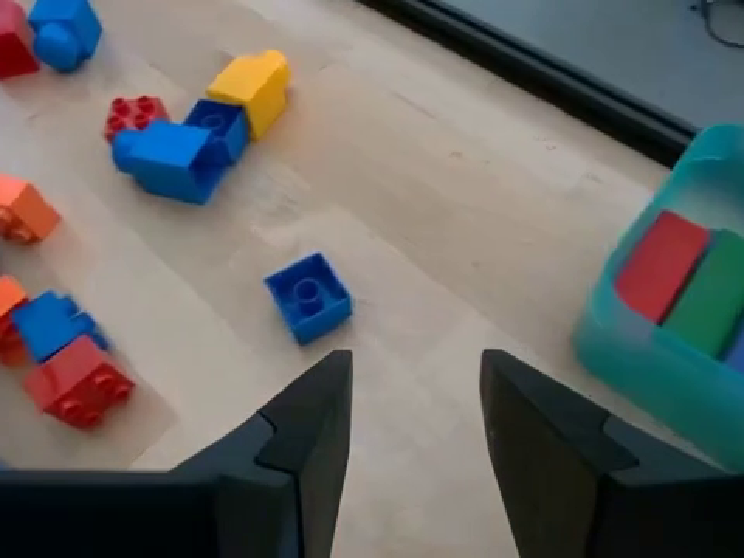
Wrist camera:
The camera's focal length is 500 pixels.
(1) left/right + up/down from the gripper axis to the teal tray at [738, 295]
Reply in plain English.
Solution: It's 16 cm to the right and 3 cm down in the gripper's frame.
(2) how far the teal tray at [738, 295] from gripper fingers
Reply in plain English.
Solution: Around 20 cm to the teal tray at [738, 295].
